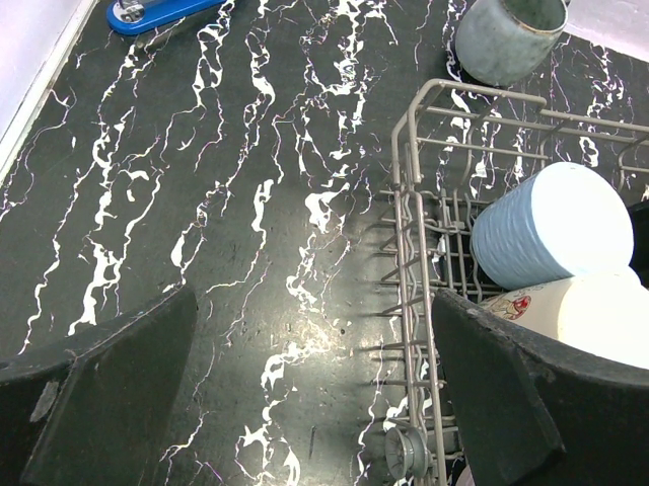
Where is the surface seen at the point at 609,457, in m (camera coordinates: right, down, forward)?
(0.045, 0.032, 0.060)

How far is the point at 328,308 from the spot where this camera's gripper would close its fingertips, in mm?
198

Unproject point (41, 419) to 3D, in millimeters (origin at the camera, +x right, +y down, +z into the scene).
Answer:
(-47, 29, 66)

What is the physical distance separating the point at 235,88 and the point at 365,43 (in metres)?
0.162

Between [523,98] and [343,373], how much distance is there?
279mm

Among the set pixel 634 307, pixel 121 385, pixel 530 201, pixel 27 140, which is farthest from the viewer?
pixel 27 140

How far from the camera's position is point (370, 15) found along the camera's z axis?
45.7 cm

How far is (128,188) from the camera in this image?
0.337 meters

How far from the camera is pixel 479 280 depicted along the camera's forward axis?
1.234ft

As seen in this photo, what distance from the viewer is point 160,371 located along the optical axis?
0.377 feet

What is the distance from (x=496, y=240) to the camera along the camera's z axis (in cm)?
34.1

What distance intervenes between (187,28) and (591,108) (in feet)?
1.594

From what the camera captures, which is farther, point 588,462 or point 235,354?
point 235,354

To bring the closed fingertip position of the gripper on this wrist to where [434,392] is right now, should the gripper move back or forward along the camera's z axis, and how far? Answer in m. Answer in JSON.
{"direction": "forward", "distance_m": 0.095}

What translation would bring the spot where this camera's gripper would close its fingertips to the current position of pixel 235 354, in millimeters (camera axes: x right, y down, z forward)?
(-63, 68, 167)

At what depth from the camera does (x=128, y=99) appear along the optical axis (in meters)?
0.362

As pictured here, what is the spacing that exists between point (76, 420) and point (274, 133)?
0.339m

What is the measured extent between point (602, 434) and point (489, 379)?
1.52 inches

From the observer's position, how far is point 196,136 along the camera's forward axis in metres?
0.365

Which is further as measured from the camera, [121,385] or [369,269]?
[369,269]

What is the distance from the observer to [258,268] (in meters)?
0.341

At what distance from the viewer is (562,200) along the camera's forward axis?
0.308 metres

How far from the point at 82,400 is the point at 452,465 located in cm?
32.0

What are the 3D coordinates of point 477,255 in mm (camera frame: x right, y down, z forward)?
(149, 9, 368)

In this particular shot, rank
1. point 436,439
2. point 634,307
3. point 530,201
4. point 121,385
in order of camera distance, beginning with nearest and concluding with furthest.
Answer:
point 121,385, point 436,439, point 634,307, point 530,201

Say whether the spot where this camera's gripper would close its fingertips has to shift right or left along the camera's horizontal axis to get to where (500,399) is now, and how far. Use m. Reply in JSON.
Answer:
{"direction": "right", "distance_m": 0.044}

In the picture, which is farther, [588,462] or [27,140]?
[27,140]
